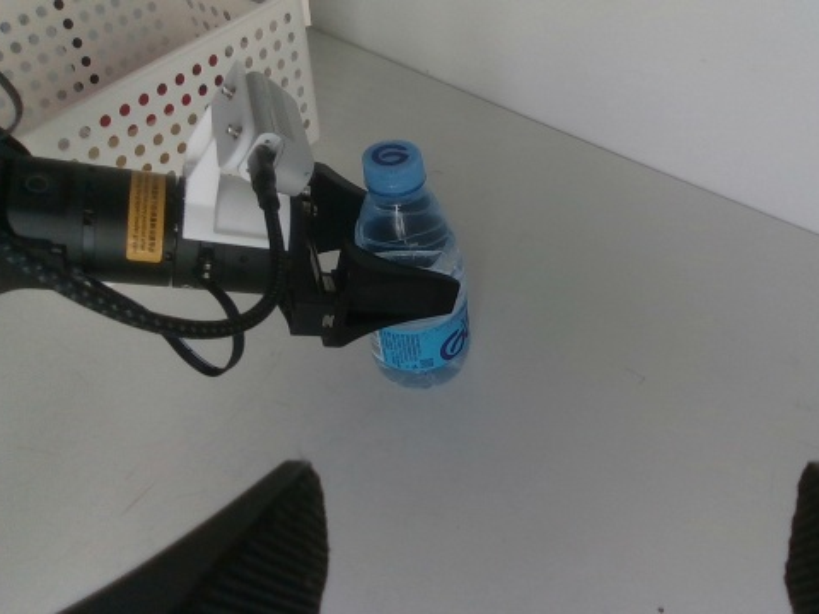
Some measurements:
Input: Before grasping the bottle at column 424, row 347, should you move the gripper right?
[a] No
[b] Yes
Output: a
Input: Determine the axial distance between the fingertips and the bottle at column 424, row 347.
[a] 34.7 cm
[b] 68.5 cm
[c] 17.6 cm
Output: a
